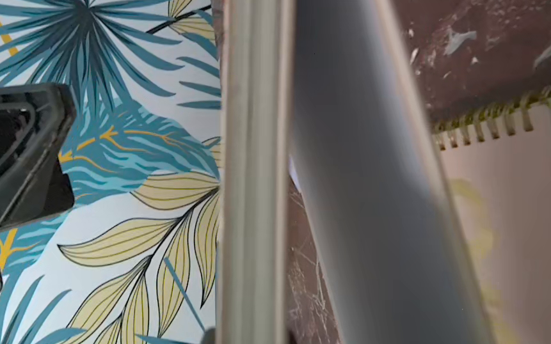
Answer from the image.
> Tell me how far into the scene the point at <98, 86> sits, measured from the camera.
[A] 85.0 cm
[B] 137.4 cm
[A] 85.0 cm
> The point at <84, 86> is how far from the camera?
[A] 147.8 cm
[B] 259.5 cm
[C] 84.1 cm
[C] 84.1 cm
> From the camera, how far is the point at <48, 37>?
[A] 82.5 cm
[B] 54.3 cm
[A] 82.5 cm
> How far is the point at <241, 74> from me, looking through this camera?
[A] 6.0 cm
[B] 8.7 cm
[A] 6.0 cm
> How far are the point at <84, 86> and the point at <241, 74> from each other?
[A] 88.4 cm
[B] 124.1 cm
[A] 88.4 cm
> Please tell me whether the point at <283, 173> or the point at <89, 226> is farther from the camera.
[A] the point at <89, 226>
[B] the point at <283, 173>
[A] the point at <89, 226>
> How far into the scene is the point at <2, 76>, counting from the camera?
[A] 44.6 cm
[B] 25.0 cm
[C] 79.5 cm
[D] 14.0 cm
[C] 79.5 cm
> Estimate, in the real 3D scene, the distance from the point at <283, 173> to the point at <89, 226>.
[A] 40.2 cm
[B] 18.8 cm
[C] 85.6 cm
[C] 85.6 cm
